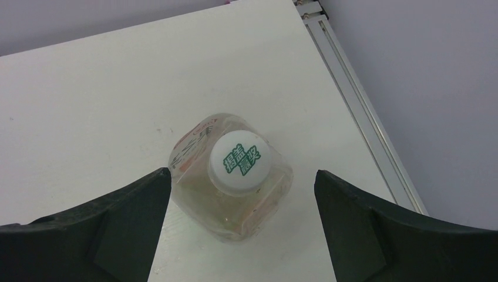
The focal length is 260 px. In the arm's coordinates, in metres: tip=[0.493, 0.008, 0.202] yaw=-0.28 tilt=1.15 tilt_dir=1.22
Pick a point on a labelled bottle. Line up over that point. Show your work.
Labelled bottle: at (232, 173)
Going straight down, the gripper lands at: (242, 171)
Gap right in the image ≈ -0.008 m
Gap up in the image ≈ -0.005 m
Image right, in the arm's axes = (cos(yaw), sin(yaw)) = (cos(-0.28), sin(-0.28)) = (0.961, -0.276)
Image up, in the arm's axes = (-sin(yaw), cos(yaw)) = (0.276, 0.961)
Move = gap right · image right + gap up · image up = -0.008 · (0.961, -0.276) + (-0.005) · (0.276, 0.961) = (-0.009, -0.003) m
New position = tip + move = (0.493, 0.008) + (-0.009, -0.003) = (0.484, 0.005) m
Distance to move = √((-0.009)² + (-0.003)²) = 0.009 m
Lined up before the move (within 0.02 m)? 0.009 < 0.02, so yes
